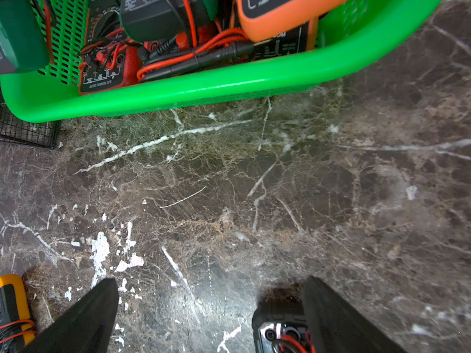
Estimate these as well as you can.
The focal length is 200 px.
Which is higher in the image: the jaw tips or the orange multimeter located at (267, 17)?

The orange multimeter located at (267, 17)

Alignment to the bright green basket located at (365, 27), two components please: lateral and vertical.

Right by 0.080 m, up by 0.107 m

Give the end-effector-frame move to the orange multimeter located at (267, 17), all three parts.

Right by 0.035 m, up by 0.115 m, forward by 0.087 m

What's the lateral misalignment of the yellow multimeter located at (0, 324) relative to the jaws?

Left by 0.304 m

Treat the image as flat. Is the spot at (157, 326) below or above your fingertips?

Below

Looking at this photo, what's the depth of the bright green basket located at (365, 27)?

0.102 m

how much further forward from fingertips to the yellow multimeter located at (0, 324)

0.103 m

